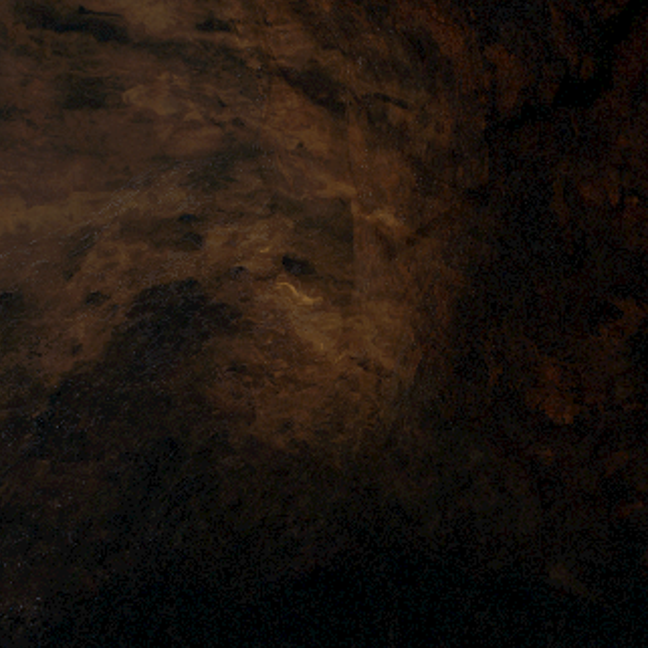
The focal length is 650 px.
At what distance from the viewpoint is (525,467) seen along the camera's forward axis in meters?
2.62

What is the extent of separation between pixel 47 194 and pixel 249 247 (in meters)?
2.18

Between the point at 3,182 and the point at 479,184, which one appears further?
the point at 3,182

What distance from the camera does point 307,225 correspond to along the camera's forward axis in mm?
5487

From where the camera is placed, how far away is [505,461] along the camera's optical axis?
2654mm

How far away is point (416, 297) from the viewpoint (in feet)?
12.4

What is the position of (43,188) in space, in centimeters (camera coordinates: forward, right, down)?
(635, -249, -122)

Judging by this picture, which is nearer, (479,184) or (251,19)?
(479,184)

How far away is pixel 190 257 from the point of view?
17.8 ft

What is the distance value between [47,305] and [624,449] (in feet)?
14.7

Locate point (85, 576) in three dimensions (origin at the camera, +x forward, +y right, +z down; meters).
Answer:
(3.50, -1.20, 1.31)

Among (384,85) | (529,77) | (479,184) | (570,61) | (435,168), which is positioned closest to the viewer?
(570,61)

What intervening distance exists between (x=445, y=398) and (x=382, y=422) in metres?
0.69

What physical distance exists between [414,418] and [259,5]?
3.08 metres

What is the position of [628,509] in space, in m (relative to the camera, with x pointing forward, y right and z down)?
(2.52, 1.27, 0.78)

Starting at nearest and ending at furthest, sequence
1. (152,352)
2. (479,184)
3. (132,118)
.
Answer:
(479,184) < (152,352) < (132,118)

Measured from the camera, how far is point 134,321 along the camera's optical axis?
497 cm

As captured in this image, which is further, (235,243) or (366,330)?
(235,243)

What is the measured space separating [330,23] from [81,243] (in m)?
3.07

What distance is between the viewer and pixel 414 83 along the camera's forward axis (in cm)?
367

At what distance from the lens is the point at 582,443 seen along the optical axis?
2.49m

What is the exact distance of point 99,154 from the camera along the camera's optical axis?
21.3 ft

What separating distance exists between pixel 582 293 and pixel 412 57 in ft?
6.24
